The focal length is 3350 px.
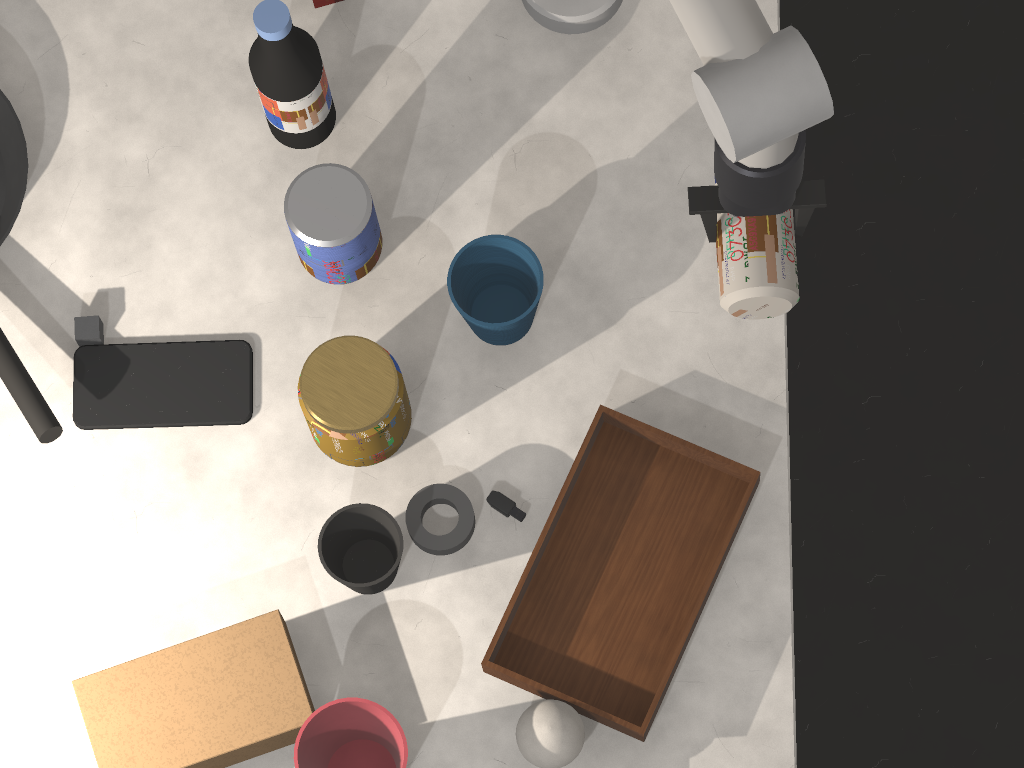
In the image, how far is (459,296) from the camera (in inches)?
110.72

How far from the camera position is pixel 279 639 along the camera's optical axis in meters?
2.739

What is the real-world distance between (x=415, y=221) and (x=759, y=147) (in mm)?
588

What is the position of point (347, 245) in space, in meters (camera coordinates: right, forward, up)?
(-0.137, 2.786, 0.115)

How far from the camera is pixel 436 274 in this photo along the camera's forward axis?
287.9cm

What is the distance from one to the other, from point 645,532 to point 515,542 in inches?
4.31

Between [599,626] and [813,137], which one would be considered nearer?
[599,626]

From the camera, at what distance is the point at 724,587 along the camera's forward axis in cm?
279.1

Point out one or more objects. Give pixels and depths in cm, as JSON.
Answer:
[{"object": "cup", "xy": [496, 287], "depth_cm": 286.9}, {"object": "plug", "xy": [505, 505], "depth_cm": 280.7}]

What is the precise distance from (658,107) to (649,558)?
0.403 m

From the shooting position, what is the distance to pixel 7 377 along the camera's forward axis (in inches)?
110.49

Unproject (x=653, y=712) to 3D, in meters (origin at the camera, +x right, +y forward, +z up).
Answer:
(0.115, 2.729, -0.268)

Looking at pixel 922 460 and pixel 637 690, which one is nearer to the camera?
pixel 637 690

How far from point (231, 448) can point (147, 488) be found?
0.079 m

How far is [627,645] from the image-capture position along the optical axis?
277.9cm

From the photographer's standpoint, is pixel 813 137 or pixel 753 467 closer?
pixel 753 467

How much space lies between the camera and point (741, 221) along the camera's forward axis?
2605 millimetres

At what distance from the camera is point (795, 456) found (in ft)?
11.595
